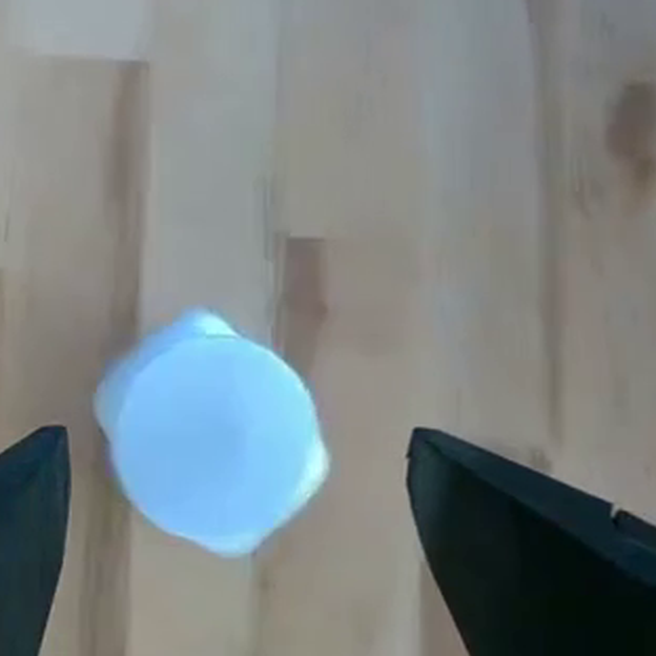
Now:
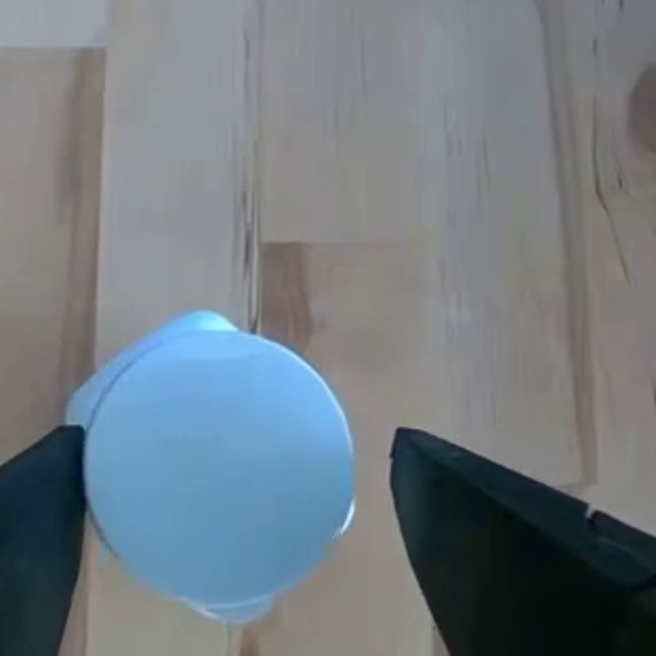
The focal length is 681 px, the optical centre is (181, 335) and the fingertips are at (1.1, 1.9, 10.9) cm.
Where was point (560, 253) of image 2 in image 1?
[540, 249]
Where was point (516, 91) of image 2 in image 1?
[508, 101]
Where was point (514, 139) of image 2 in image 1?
[504, 145]
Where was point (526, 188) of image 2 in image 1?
[514, 190]
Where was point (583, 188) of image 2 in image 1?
[563, 188]
